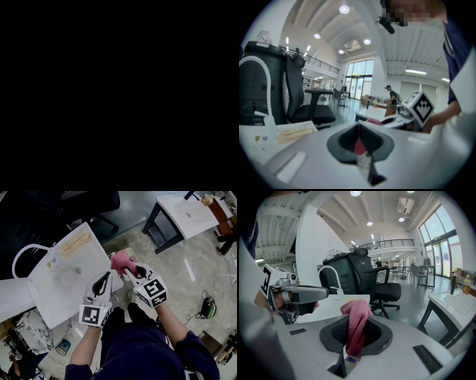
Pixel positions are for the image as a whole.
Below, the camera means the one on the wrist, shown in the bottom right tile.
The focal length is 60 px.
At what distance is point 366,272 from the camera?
0.498m

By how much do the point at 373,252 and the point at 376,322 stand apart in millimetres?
5710

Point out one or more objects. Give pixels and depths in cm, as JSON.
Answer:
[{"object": "towel", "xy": [356, 325], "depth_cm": 7.5}]

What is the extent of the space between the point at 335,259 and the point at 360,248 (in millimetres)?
420

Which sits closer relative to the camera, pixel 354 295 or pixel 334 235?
pixel 354 295

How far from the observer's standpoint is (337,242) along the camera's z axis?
2281 millimetres

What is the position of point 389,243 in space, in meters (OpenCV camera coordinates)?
(2.754, -3.747, 3.828)

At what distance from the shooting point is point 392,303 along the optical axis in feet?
3.238

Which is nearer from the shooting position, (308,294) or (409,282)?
(308,294)

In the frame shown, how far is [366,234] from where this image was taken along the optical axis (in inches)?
158.49

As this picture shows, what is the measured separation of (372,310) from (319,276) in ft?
3.834

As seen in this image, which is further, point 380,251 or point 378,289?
point 380,251

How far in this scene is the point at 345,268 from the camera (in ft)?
2.478

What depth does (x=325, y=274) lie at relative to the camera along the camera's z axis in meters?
1.103

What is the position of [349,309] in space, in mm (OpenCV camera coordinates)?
(-17, 45, 98)

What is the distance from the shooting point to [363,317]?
8.1 centimetres

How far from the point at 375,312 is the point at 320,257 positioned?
7.064 ft

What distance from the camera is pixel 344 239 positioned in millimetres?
4438
